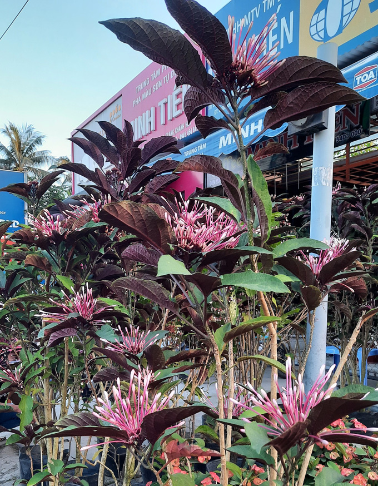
How far is the green leaf at pixel 260,189 to the dark purple leaf at pixel 161,46, in cm? Round it. 28 centimetres
